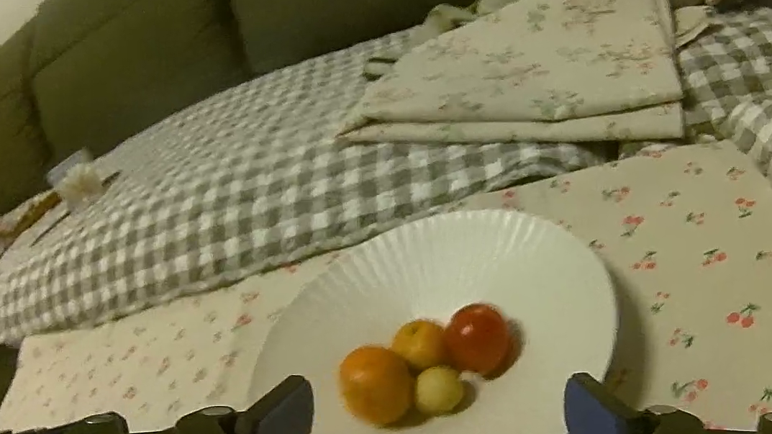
The red fruit located at (x=475, y=338): how wide? No need to be exact.
4cm
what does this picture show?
A wrist camera view of some round, colorful fruit-like items on a white plate, with patterned cloths and green cushions behind.
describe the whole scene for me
A white plate with fluted edges sits on a cream cloth with a red cherry print, holding a few round fruit-like items in red, orange and yellow. Behind it is a checkered grey and white fabric with a folded floral cloth on top, and dark green cushions at the back. Dark gripper tips show at the bottom edge.
Judging by the image, how wide do you think the small yellow fruit located at (x=439, y=389) is? No need to be exact.
3cm
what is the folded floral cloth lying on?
It's lying on the grey and white checkered fabric.
